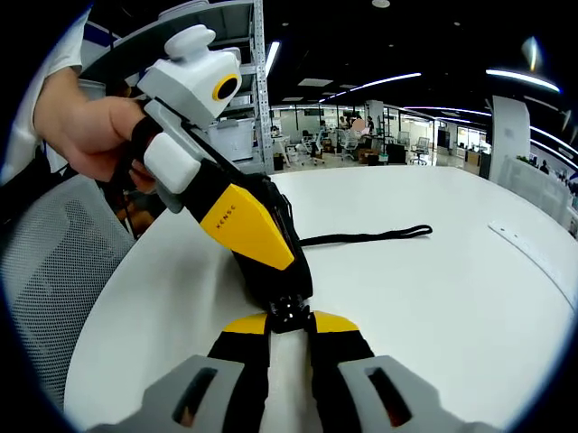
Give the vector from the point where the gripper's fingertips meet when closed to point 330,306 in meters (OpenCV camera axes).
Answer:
(0.025, 0.001, 0.006)

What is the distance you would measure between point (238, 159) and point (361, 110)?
18.381ft

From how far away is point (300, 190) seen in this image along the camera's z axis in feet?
1.25

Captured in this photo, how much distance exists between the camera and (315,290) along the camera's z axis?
14.8 cm

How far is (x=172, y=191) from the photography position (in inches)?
3.35

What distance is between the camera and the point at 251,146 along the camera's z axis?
3.590 feet

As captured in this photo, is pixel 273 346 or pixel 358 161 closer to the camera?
pixel 273 346

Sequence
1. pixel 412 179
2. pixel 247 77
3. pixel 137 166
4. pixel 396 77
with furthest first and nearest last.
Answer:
pixel 396 77 → pixel 247 77 → pixel 412 179 → pixel 137 166

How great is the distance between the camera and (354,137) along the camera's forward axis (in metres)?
4.17

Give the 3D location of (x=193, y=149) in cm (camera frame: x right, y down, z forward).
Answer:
(-5.4, -4.0, 8.9)

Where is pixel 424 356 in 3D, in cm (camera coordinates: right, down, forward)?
(8.5, 8.7, 7.7)

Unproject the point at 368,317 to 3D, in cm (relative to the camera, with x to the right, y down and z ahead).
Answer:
(5.5, 6.9, 11.7)

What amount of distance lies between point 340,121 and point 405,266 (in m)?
5.94

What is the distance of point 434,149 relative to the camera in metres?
4.54

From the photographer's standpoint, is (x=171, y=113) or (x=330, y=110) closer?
(x=171, y=113)

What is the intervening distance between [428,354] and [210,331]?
0.15m

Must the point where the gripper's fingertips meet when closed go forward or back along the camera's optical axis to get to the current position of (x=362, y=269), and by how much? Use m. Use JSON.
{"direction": "forward", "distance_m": 0.040}

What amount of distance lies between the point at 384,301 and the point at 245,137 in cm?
114.4

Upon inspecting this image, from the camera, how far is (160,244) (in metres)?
0.23

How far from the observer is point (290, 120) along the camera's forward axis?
5.19 m

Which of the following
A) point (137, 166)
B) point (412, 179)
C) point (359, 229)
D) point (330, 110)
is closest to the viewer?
point (137, 166)

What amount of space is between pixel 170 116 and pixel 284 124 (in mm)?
5871

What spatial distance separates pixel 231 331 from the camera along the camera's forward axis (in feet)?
0.26

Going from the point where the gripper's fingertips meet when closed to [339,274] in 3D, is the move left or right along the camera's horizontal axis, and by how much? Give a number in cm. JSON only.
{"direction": "right", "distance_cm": 3.7}

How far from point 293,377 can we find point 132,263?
0.790 ft

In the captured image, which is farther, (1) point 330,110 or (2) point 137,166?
(1) point 330,110

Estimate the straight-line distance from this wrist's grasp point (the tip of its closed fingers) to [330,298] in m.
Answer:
0.03
